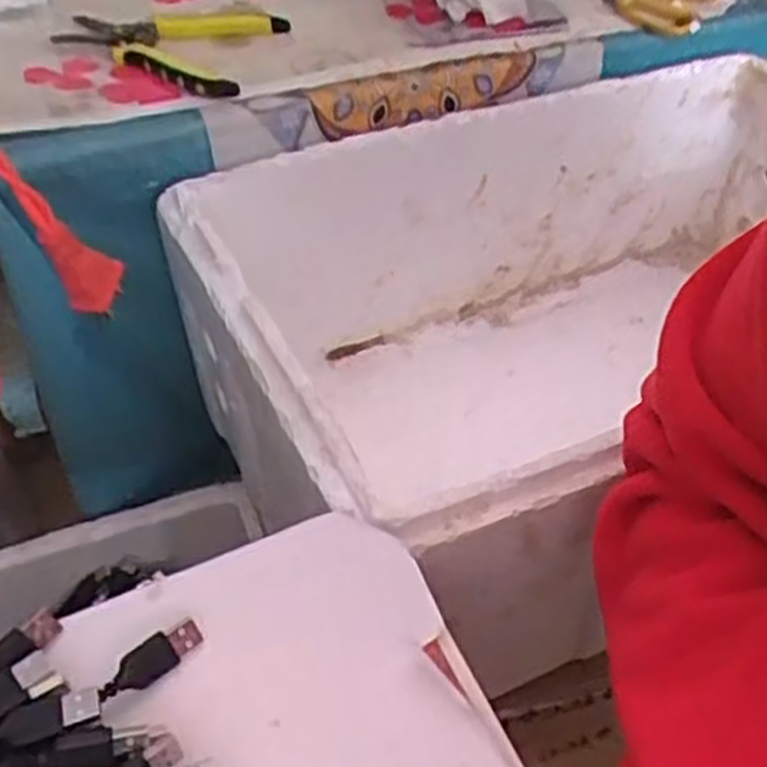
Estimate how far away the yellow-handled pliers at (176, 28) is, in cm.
71.4
